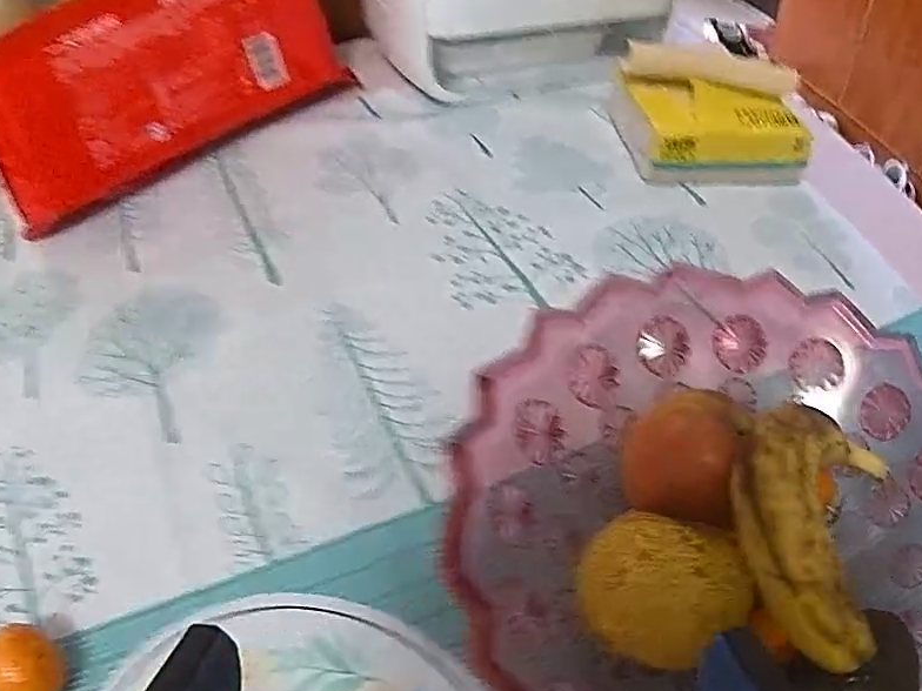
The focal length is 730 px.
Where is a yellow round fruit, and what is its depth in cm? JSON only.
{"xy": [661, 588], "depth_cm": 25.4}
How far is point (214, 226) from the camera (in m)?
0.471
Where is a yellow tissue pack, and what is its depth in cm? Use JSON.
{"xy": [714, 129], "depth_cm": 45.9}
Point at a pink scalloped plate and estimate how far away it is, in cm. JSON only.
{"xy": [714, 294], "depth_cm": 34.8}
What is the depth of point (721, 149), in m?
0.472
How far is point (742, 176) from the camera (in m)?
0.493
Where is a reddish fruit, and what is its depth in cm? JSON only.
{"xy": [685, 458], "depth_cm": 29.8}
